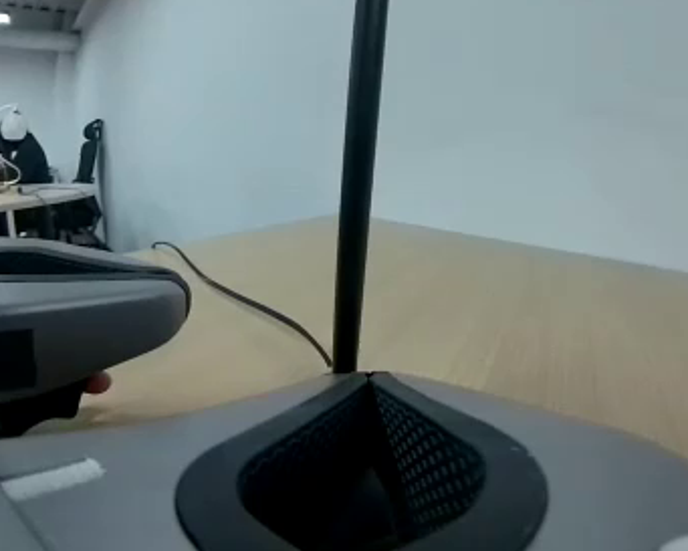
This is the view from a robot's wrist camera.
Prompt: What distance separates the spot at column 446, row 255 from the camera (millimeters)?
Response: 451 mm.

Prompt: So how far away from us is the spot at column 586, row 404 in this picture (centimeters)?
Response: 15.6 cm.

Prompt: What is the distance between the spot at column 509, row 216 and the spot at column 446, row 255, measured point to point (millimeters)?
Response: 199 mm.

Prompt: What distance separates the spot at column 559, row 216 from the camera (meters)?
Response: 0.478 m.

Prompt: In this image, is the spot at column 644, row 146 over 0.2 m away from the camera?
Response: Yep.

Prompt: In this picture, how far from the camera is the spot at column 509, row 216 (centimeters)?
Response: 53.3 cm.

